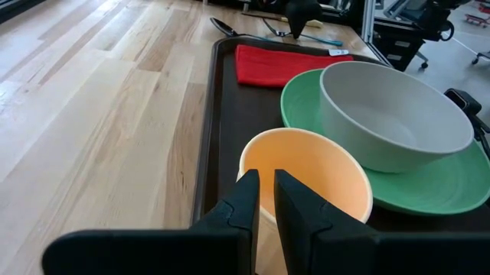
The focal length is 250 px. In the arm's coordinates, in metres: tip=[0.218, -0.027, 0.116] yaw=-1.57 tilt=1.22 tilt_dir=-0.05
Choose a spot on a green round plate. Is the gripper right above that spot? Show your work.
Green round plate: pixel (442, 189)
Spot straight below the gripper: below the image
Error right in the image: about 0.223 m
Error up in the image: about 0.100 m
Image right, in the arm's axes = (cos(yaw), sin(yaw)) = (cos(-1.57), sin(-1.57)) = (0.001, -1.000)
Image up, in the arm's axes = (-sin(yaw), cos(yaw)) = (1.000, 0.001)
Move = error right * image right + error up * image up = 0.223 * (0.001, -1.000) + 0.100 * (1.000, 0.001) = (0.100, -0.223) m
New position = tip + move = (0.218, -0.027) + (0.100, -0.223) = (0.318, -0.250) m
Distance to move = sqrt(0.100^2 + (-0.223)^2) = 0.244 m
Lined up (within 0.02 m)? 0.244 >= 0.02, so no
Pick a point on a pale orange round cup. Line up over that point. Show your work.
Pale orange round cup: pixel (292, 149)
Spot straight below the gripper: below the image
Error right in the image: about 0.030 m
Error up in the image: about 0.070 m
Image right, in the arm's axes = (cos(yaw), sin(yaw)) = (cos(-1.57), sin(-1.57)) = (0.001, -1.000)
Image up, in the arm's axes = (-sin(yaw), cos(yaw)) = (1.000, 0.001)
Move = error right * image right + error up * image up = 0.030 * (0.001, -1.000) + 0.070 * (1.000, 0.001) = (0.070, -0.030) m
New position = tip + move = (0.218, -0.027) + (0.070, -0.030) = (0.288, -0.057) m
Distance to move = sqrt(0.070^2 + (-0.030)^2) = 0.076 m
Lined up to begin with (within 0.02 m)? 0.076 >= 0.02, so no
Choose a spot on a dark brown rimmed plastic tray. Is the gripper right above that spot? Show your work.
Dark brown rimmed plastic tray: pixel (242, 111)
Spot straight below the gripper: below the image
Error right in the image: about -0.002 m
Error up in the image: about 0.217 m
Image right, in the arm's axes = (cos(yaw), sin(yaw)) = (cos(-1.57), sin(-1.57)) = (0.001, -1.000)
Image up, in the arm's axes = (-sin(yaw), cos(yaw)) = (1.000, 0.001)
Move = error right * image right + error up * image up = -0.002 * (0.001, -1.000) + 0.217 * (1.000, 0.001) = (0.217, 0.002) m
New position = tip + move = (0.218, -0.027) + (0.217, 0.002) = (0.435, -0.025) m
Distance to move = sqrt(0.217^2 + 0.002^2) = 0.217 m
Lined up (within 0.02 m)? 0.217 >= 0.02, so no
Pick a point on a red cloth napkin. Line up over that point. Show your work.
Red cloth napkin: pixel (268, 68)
Spot straight below the gripper: below the image
Error right in the image: about 0.040 m
Error up in the image: about 0.339 m
Image right, in the arm's axes = (cos(yaw), sin(yaw)) = (cos(-1.57), sin(-1.57)) = (0.001, -1.000)
Image up, in the arm's axes = (-sin(yaw), cos(yaw)) = (1.000, 0.001)
Move = error right * image right + error up * image up = 0.040 * (0.001, -1.000) + 0.339 * (1.000, 0.001) = (0.339, -0.040) m
New position = tip + move = (0.218, -0.027) + (0.339, -0.040) = (0.557, -0.067) m
Distance to move = sqrt(0.339^2 + (-0.040)^2) = 0.341 m
Lined up to begin with (within 0.02 m)? 0.341 >= 0.02, so no
